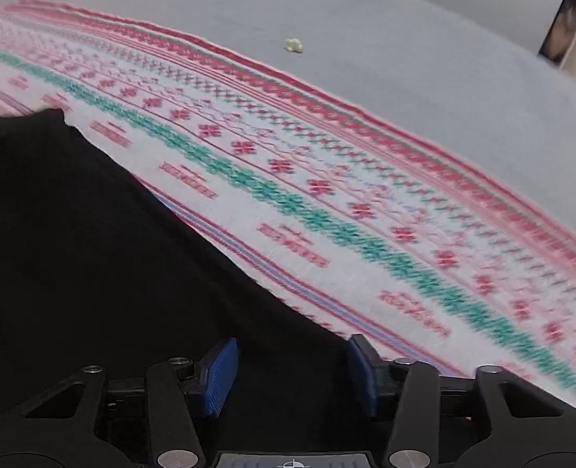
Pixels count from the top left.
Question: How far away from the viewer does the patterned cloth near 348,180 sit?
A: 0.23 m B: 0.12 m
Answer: A

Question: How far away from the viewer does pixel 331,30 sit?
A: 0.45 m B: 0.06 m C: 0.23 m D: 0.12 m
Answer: A

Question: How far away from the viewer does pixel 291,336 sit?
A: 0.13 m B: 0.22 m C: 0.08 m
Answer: A

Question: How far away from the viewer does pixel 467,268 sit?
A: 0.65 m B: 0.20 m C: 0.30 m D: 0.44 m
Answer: B

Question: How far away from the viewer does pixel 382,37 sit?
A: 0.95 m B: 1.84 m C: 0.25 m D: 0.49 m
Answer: D

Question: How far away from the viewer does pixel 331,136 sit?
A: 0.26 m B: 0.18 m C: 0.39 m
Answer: A

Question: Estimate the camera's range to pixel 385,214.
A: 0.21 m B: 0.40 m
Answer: A

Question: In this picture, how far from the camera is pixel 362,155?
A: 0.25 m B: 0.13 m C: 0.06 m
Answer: A

